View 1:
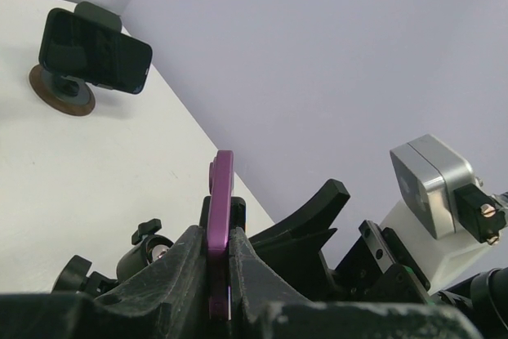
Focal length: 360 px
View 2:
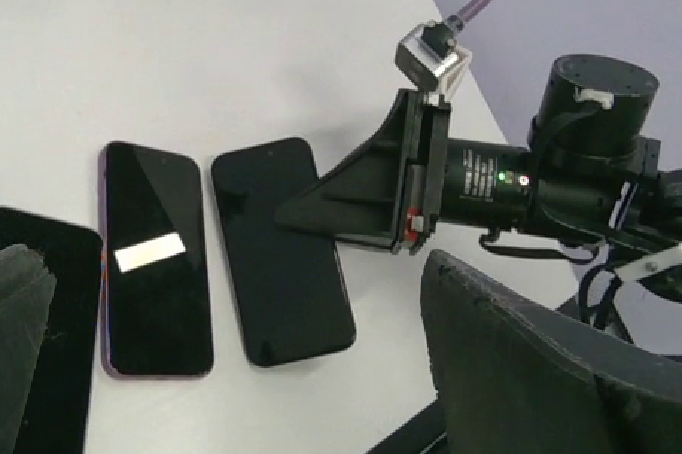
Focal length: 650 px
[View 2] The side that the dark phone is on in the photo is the left.
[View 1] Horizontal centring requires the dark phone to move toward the right.
